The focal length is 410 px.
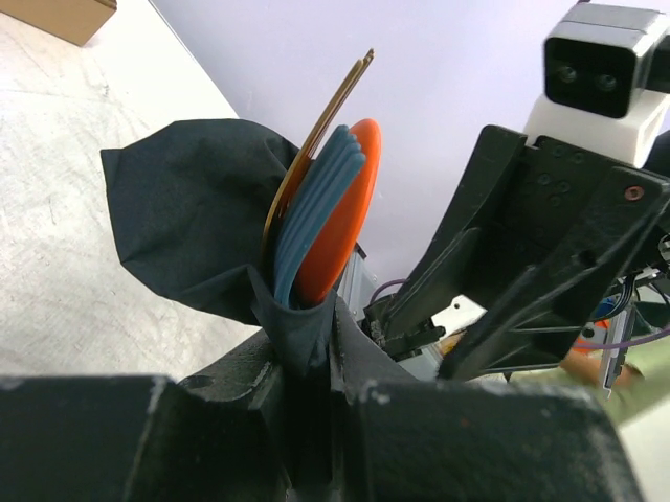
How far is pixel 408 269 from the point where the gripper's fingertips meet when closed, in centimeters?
72.9

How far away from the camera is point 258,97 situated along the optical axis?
692 millimetres

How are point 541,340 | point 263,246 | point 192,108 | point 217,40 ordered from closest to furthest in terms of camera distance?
point 263,246 < point 541,340 < point 192,108 < point 217,40

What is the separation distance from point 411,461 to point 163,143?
0.092 metres

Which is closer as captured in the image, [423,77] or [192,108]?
[192,108]

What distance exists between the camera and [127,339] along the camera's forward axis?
12.63 inches

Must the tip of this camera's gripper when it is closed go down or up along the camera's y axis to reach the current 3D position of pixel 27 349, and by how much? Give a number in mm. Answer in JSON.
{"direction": "down", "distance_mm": 43}

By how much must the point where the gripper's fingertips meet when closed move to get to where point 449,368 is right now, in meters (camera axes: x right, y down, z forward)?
(0.054, 0.030, 0.023)

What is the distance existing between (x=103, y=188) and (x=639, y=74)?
1.264 ft

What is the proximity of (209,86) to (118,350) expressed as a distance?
44.8 cm

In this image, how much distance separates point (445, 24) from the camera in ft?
1.980

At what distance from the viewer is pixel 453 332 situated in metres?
0.433

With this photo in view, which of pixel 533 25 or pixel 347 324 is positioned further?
pixel 533 25

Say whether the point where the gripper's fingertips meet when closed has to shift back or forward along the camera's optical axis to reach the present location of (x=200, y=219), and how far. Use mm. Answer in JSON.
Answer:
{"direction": "back", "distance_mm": 49}

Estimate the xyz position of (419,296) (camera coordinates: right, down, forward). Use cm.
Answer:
(4.3, 2.0, 20.5)

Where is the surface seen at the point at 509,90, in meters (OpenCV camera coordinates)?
(0.278, -0.261, 0.644)

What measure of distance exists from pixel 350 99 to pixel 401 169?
153 millimetres

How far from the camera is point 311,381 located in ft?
0.285

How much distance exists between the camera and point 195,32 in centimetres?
64.6

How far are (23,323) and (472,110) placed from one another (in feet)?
2.139

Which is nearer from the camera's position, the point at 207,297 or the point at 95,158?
the point at 207,297

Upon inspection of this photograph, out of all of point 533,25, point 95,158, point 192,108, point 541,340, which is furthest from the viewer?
point 533,25

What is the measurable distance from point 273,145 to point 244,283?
3.7cm

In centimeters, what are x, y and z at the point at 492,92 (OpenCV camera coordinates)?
(25.3, -25.9, 64.8)

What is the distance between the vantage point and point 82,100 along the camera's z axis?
38.6 cm

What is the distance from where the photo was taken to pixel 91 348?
0.963ft

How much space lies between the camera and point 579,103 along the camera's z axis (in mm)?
199
